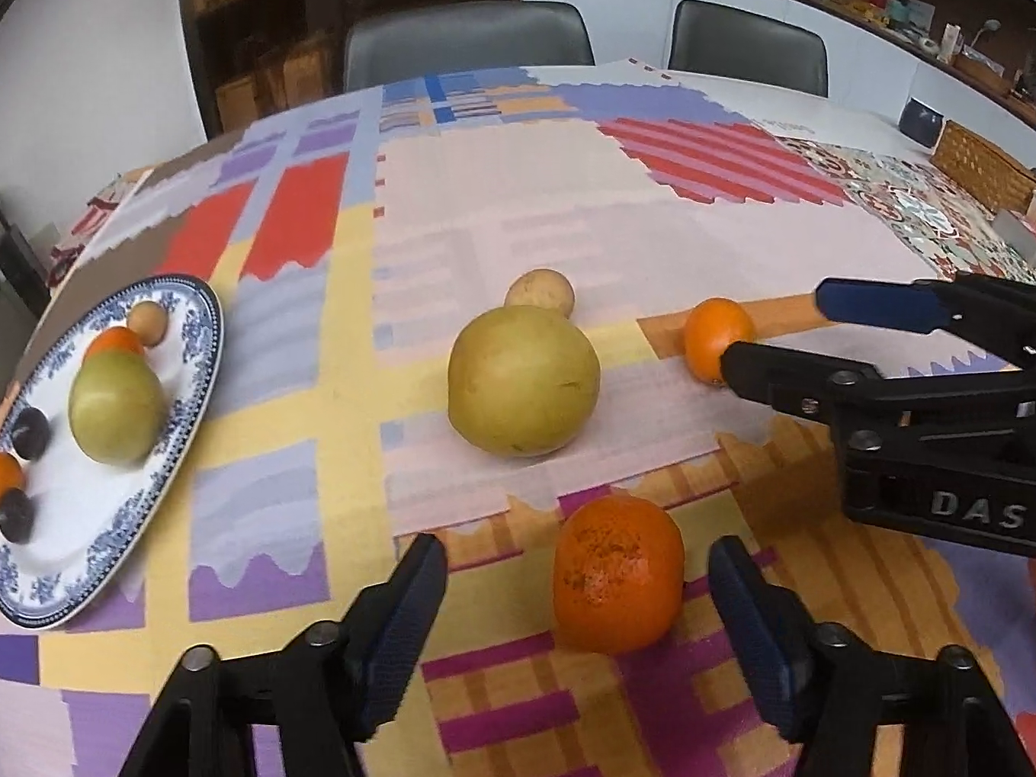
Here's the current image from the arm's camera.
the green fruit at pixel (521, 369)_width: 4.6 centimeters
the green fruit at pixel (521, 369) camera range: 12.9 centimeters
